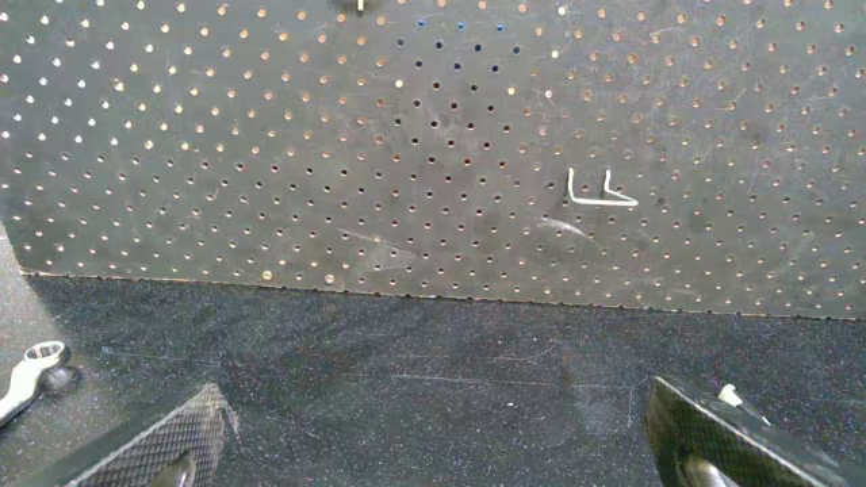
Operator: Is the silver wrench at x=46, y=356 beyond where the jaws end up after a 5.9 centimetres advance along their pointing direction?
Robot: Yes.
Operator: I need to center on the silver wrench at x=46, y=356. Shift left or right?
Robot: left
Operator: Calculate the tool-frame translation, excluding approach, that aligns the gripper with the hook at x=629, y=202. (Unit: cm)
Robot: right 14.0, then down 4.5
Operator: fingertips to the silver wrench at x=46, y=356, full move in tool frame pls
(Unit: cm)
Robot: left 25.2, then down 11.4, then forward 13.1
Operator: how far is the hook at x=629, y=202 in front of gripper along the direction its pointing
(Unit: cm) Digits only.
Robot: 24.9
